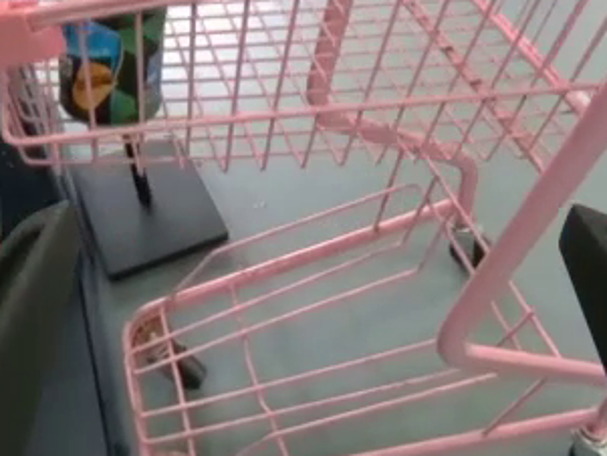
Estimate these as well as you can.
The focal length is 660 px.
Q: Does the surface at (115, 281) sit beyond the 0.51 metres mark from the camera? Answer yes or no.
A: yes
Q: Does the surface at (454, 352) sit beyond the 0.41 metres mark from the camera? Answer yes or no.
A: yes
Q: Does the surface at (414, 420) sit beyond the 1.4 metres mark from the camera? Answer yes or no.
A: no
